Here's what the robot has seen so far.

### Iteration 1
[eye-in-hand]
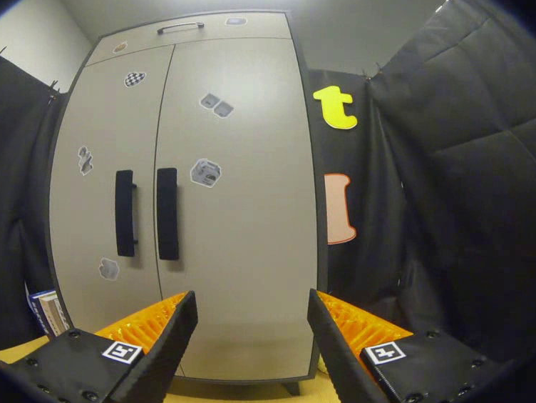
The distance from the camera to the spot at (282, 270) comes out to 12.8 inches.

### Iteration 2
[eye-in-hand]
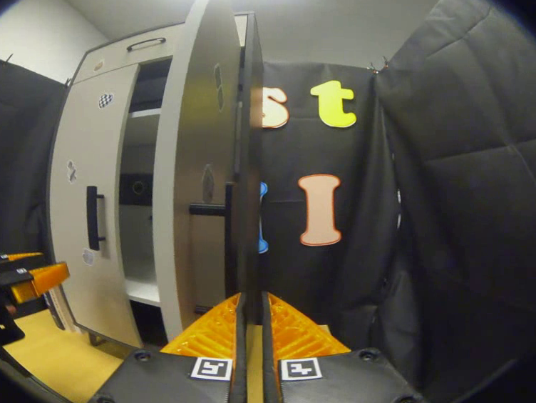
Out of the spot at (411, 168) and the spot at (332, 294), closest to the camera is the spot at (411, 168).
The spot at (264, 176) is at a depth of 27.7 inches.
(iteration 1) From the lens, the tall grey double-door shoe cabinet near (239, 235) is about 12.8 inches away.
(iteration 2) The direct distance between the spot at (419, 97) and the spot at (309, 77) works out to 16.4 inches.
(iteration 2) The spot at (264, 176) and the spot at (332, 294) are 19.8 inches apart.
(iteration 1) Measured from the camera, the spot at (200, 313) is 12.3 inches away.
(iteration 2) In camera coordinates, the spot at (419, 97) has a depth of 19.0 inches.
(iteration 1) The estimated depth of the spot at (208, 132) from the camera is 13.3 inches.
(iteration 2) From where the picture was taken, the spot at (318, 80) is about 28.5 inches away.
